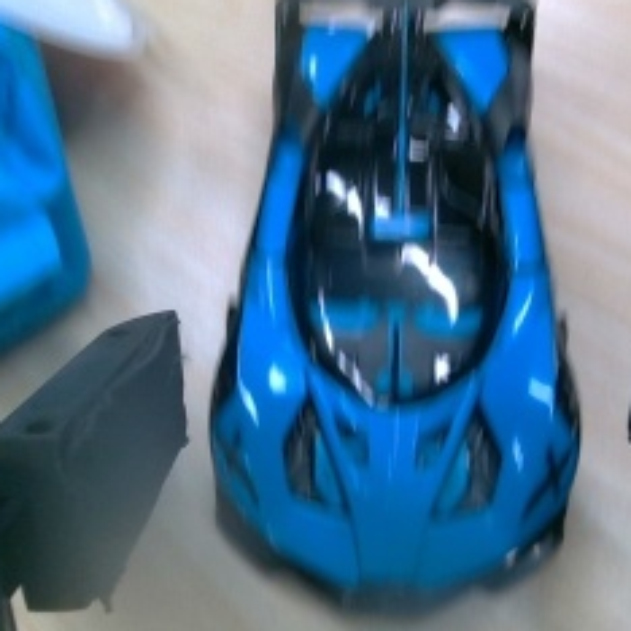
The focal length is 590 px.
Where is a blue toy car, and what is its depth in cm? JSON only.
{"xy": [392, 422], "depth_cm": 10.5}
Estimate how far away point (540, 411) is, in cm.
10.5
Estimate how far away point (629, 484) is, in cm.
12.2
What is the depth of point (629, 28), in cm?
19.9
